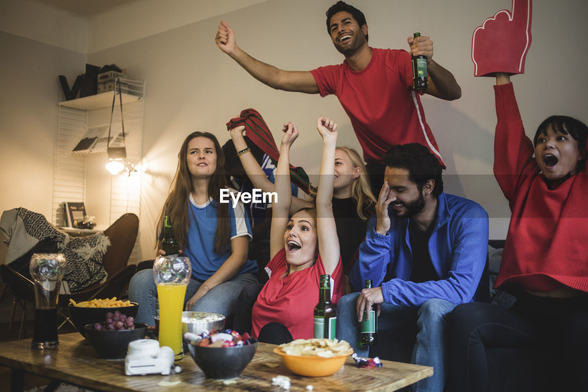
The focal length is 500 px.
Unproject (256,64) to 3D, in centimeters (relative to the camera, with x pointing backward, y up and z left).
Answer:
(-291, 77, 22)

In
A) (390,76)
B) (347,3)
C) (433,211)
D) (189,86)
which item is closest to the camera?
(433,211)

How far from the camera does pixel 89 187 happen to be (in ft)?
16.3

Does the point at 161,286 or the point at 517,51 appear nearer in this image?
the point at 161,286

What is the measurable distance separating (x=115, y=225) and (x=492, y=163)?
8.61ft

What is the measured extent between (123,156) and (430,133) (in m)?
2.76

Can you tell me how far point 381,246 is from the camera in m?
2.07

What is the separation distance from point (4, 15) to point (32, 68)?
19.3 inches

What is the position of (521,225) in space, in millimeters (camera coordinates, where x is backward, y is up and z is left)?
(-1924, -113, -876)

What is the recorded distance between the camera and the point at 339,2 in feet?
8.81

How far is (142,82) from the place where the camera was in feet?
15.1

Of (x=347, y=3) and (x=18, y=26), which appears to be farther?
(x=18, y=26)

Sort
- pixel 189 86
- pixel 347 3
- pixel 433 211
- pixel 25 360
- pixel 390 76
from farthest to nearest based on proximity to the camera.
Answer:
pixel 189 86 > pixel 347 3 > pixel 390 76 > pixel 433 211 > pixel 25 360

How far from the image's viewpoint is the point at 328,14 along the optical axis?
9.26ft

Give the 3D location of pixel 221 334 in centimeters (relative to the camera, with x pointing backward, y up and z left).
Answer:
(-120, -33, 17)

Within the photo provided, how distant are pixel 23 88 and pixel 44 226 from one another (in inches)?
67.8

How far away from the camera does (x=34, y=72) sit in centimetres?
467

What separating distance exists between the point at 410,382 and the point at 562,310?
30.8 inches

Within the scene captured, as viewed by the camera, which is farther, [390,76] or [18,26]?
[18,26]

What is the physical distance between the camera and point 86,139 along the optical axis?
4.84 m

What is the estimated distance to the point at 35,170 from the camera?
4.64m

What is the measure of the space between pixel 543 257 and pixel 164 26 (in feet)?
12.4

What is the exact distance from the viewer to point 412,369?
1.32 metres
